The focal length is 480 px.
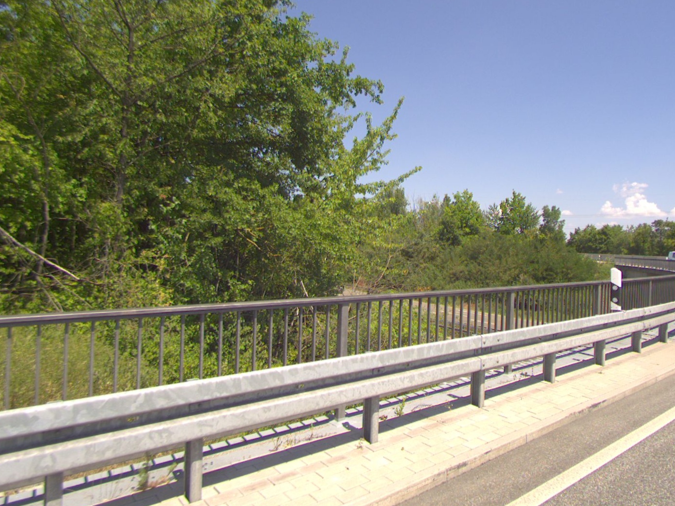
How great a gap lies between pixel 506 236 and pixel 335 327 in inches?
2518

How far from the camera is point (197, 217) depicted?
799cm

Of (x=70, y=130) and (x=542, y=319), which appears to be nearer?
(x=542, y=319)

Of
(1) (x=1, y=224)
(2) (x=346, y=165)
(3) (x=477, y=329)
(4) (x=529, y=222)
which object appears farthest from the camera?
(4) (x=529, y=222)

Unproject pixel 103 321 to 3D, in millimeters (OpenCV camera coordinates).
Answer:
(-3416, 969, 7322)

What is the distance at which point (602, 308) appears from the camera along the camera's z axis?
698 centimetres

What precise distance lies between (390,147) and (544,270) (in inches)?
2177

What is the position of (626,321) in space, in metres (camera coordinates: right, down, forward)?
(3.91, 0.89, 6.29)

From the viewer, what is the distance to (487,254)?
68.1m

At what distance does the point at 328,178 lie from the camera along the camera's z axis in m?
16.0

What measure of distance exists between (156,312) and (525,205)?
258ft

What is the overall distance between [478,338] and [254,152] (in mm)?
31425

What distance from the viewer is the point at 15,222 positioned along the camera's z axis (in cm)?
763

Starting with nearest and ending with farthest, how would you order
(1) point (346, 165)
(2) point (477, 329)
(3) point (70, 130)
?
(3) point (70, 130), (1) point (346, 165), (2) point (477, 329)

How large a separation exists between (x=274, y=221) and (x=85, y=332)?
10.2ft

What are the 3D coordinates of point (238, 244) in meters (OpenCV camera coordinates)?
(-2.30, -0.20, 11.44)

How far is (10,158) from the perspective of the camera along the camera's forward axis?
7329 mm

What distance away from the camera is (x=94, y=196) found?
25.9ft

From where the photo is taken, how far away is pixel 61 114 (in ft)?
30.2

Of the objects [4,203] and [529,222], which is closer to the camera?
[4,203]

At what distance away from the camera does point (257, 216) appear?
29.3 feet

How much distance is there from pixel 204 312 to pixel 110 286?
80.7 inches
